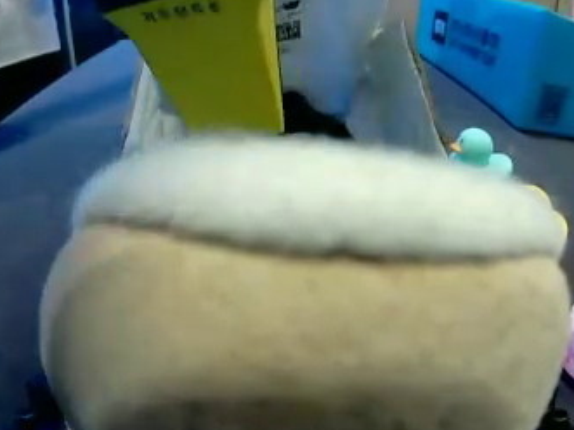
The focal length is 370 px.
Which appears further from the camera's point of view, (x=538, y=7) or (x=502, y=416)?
(x=538, y=7)

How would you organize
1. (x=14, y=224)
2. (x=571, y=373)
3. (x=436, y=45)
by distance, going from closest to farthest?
(x=571, y=373) < (x=14, y=224) < (x=436, y=45)

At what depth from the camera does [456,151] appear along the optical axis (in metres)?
0.232

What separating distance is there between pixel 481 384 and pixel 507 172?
23.4 cm

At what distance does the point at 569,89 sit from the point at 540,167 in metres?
0.134

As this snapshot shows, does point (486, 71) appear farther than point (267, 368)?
Yes

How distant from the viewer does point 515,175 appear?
258 millimetres

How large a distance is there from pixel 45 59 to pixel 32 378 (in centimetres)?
111.4

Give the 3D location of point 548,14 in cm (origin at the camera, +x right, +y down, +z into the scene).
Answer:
(26.2, -20.3, 25.5)

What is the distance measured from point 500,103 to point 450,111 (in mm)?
74

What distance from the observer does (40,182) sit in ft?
0.804

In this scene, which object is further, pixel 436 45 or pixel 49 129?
pixel 436 45

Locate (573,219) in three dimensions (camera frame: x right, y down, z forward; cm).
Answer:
(21.3, 0.3, 21.1)

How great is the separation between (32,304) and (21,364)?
3.7 centimetres

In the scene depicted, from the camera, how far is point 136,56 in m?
0.599

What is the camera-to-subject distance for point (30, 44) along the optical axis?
780 millimetres

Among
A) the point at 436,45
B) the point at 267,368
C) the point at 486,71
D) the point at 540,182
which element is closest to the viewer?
the point at 267,368

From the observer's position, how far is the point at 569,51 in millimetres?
274

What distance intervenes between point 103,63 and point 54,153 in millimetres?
389

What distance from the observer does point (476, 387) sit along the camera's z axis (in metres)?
0.038

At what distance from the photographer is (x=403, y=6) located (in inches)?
59.45

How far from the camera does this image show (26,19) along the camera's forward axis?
73.0 cm

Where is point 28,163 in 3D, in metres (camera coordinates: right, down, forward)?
(-0.237, -0.047, 0.272)
